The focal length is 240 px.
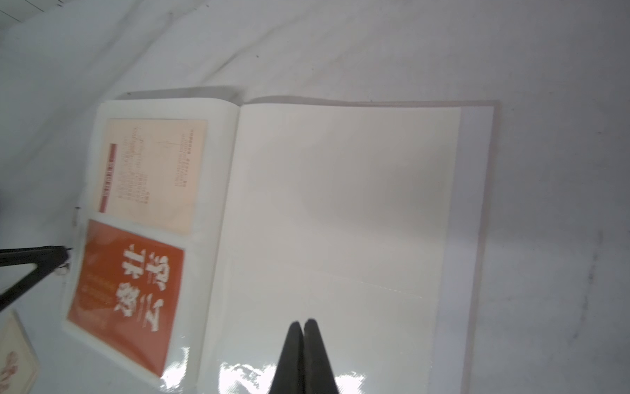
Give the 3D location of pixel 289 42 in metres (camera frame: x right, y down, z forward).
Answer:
(-0.024, -0.128, 0.211)

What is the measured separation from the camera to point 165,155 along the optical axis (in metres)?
0.21

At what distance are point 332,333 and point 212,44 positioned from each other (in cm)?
27.4

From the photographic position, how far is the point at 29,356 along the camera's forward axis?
27.2cm

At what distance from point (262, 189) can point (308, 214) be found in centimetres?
4.5

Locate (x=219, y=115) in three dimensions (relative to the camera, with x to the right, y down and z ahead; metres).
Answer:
(-0.085, -0.067, 0.205)

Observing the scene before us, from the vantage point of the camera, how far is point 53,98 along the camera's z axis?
12.49 inches

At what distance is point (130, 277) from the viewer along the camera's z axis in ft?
0.68

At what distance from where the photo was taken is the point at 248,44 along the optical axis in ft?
0.74

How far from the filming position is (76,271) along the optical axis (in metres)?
0.23

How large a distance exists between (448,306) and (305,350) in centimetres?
11.9

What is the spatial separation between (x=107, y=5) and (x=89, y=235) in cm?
29.1

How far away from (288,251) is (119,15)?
1.190ft

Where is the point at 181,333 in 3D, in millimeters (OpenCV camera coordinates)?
(-114, 108, 193)

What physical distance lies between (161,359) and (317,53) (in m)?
0.27

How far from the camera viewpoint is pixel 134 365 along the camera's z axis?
7.60 inches

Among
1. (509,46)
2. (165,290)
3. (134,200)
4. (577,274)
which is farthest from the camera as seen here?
(134,200)

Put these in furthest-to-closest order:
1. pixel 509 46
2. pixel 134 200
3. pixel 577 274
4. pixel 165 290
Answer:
pixel 134 200 → pixel 165 290 → pixel 509 46 → pixel 577 274

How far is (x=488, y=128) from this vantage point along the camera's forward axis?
0.16m

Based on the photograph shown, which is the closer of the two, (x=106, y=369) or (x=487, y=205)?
(x=487, y=205)

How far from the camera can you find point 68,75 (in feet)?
1.02

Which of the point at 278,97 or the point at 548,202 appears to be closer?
the point at 548,202

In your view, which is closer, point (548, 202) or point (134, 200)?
point (548, 202)
